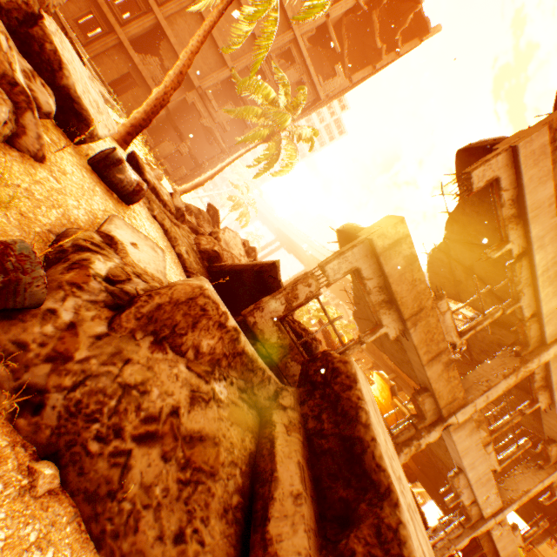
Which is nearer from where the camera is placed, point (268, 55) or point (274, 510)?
point (274, 510)

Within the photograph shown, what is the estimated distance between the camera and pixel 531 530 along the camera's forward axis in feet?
32.2

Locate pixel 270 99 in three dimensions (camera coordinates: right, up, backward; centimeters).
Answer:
(-51, 1095, -1705)

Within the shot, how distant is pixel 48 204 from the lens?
317 centimetres

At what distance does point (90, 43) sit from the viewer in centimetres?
2008

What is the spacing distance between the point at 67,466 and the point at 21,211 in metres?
2.42

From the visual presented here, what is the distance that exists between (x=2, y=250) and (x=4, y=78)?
2.33m

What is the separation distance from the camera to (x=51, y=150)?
3.73m

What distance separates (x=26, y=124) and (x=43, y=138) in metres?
0.19

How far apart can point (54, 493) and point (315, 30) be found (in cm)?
3141

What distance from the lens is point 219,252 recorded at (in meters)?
8.52

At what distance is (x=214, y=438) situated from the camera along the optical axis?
103 inches

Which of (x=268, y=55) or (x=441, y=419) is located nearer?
(x=441, y=419)

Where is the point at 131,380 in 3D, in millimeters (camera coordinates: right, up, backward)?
(-1213, -846, -2303)

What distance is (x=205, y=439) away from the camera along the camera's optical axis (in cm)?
256

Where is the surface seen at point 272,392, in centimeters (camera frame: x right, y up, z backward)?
(-7, -145, -354)

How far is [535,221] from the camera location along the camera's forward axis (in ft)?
17.4

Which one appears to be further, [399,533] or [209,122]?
[209,122]

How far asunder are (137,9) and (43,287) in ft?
119

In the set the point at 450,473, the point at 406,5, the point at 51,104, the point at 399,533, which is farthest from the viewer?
the point at 406,5

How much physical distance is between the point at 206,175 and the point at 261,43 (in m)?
7.49

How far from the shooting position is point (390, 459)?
10.3 feet

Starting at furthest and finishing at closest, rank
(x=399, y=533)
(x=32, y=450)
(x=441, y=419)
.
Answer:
(x=441, y=419), (x=399, y=533), (x=32, y=450)
